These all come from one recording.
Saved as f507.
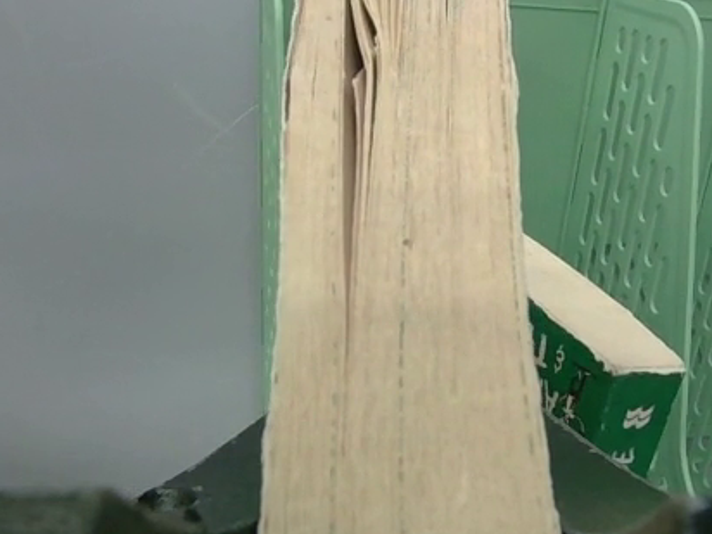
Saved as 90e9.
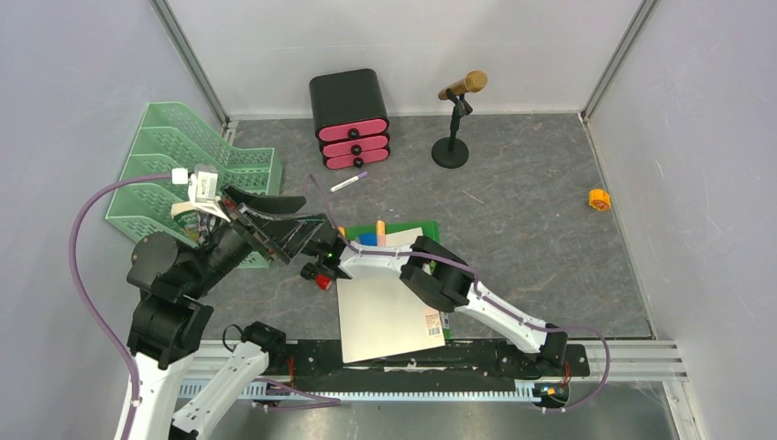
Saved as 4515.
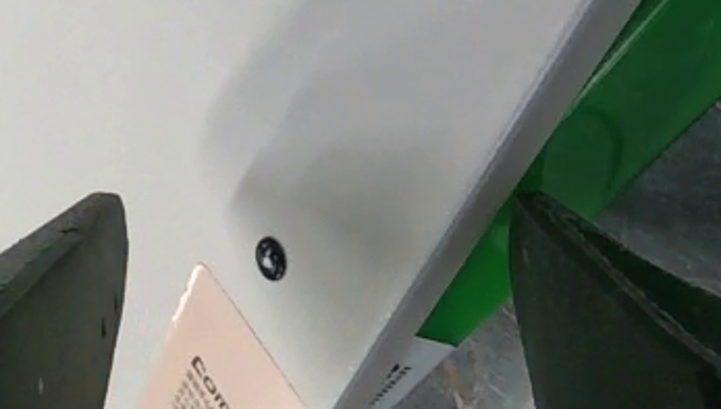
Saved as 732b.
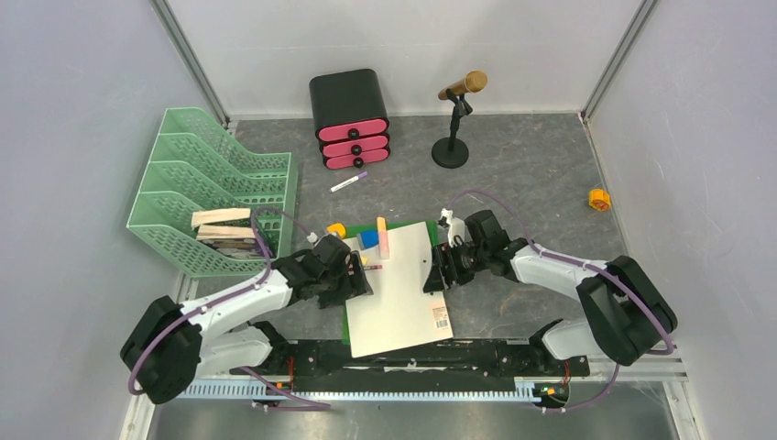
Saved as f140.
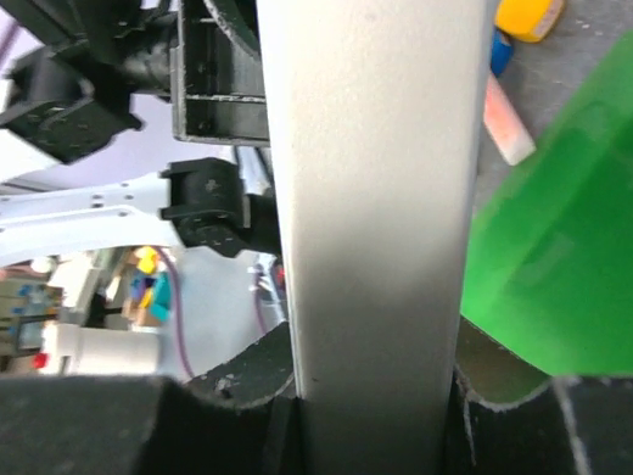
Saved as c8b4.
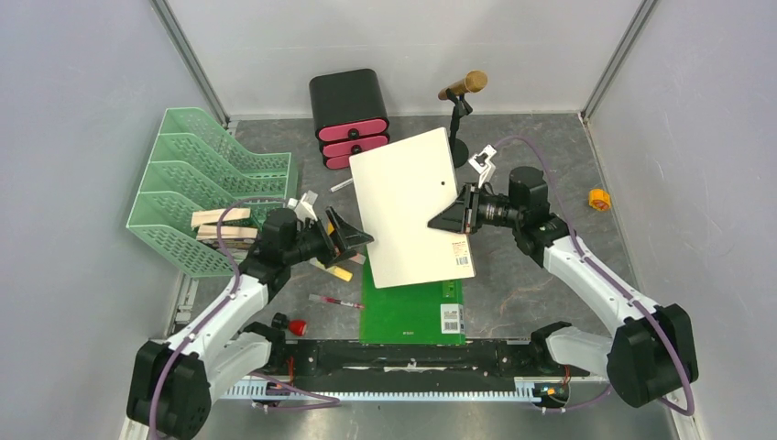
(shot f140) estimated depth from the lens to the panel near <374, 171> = 5.6 cm
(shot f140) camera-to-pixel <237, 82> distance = 27.4 cm
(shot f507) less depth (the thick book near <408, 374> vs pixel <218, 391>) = the thick book near <408, 374>
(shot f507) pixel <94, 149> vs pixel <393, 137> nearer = pixel <393, 137>
